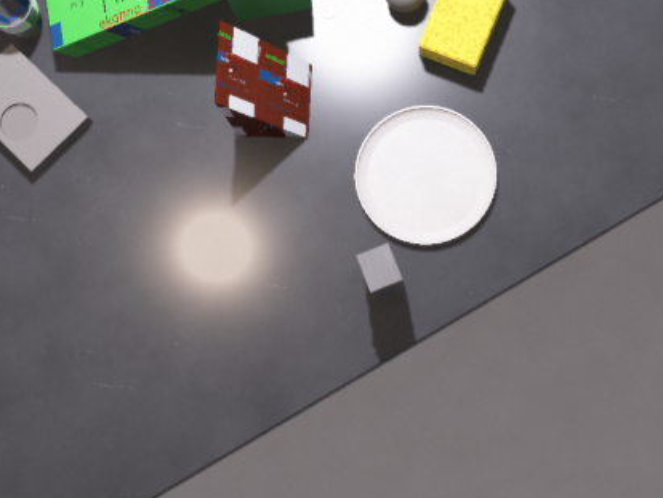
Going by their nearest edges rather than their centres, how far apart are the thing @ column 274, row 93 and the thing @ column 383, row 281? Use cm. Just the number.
13.6
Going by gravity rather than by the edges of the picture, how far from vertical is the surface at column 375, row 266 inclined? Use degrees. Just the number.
90
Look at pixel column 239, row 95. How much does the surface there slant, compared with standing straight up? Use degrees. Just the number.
29
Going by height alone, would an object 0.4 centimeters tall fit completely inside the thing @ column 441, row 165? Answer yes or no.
Yes.
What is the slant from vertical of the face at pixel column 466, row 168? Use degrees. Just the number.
90
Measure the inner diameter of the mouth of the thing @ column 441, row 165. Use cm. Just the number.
12.9
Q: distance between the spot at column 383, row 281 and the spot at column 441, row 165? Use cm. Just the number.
15.9
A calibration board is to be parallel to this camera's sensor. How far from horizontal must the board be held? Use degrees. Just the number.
10
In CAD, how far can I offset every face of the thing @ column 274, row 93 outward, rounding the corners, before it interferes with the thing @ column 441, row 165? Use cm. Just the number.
5.2
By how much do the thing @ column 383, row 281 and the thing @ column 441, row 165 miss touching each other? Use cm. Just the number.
1.7
